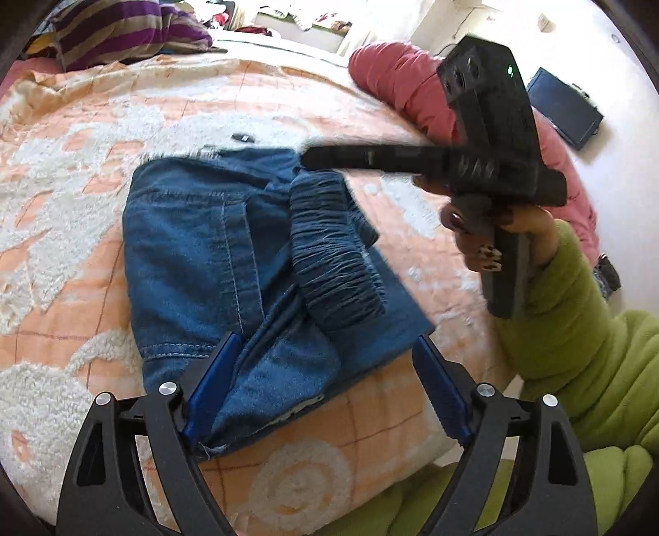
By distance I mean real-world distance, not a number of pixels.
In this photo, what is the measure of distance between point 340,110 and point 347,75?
1.905 feet

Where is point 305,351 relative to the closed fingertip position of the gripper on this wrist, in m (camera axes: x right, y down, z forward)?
(-0.011, 0.007, -0.003)

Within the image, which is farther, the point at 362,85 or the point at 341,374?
the point at 362,85

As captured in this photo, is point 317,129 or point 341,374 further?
point 317,129

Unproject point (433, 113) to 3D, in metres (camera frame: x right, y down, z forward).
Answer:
(0.301, -0.448, 0.566)

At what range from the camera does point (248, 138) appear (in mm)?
279

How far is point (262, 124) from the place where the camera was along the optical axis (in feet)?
1.031

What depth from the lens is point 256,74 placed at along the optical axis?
44.0 cm

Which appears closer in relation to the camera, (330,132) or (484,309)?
(484,309)

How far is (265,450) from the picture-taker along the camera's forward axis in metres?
0.107

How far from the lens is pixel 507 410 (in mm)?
56

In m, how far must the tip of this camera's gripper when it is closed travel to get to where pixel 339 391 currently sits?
0.036

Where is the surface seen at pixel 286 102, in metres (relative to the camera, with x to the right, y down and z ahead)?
(-0.076, -0.321, 0.399)

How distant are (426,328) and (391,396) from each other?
5.6cm

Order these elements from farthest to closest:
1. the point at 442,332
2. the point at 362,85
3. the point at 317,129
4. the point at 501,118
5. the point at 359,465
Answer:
1. the point at 362,85
2. the point at 317,129
3. the point at 442,332
4. the point at 359,465
5. the point at 501,118

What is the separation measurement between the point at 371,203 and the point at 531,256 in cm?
19.3

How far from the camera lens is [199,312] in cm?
12.1

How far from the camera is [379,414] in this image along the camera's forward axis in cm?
14.1

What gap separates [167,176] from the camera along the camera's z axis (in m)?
0.138

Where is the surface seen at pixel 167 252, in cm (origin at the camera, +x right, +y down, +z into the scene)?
(-8.9, -1.1, 12.1)

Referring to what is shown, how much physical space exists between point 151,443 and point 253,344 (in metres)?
0.082

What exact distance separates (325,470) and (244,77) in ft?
2.097

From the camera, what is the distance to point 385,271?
19.6cm

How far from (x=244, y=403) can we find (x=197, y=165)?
15.2cm

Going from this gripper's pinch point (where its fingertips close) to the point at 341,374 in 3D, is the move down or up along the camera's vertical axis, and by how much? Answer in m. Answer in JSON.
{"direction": "down", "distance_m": 0.023}

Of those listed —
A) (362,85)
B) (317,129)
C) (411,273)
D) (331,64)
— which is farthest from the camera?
(331,64)

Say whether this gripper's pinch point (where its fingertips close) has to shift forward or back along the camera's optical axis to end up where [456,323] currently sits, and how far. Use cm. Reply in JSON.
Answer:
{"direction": "forward", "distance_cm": 8.6}
